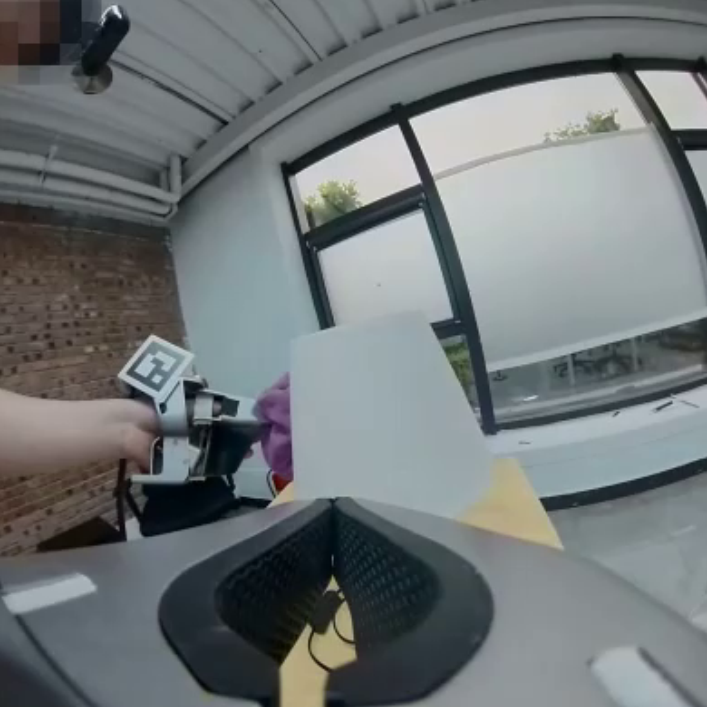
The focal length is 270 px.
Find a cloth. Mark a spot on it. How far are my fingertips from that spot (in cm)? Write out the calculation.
Where the fingertips would meet: at (317, 491), depth ~ 10.7 cm
Cloth: at (271, 408), depth ~ 30.3 cm
Forward = object depth - fingertip depth = 30.3 - 10.7 = 19.6 cm
Right of the fingertips ~ -6.4 cm
Down from the fingertips ~ 0.0 cm
Total distance = sqrt(forward**2 + right**2 + down**2) = sqrt(19.6**2 + (-6.4)**2 + 0.0**2) = 20.6 cm
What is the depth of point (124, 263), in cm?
172.4
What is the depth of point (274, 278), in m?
1.730
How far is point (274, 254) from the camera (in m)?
1.707
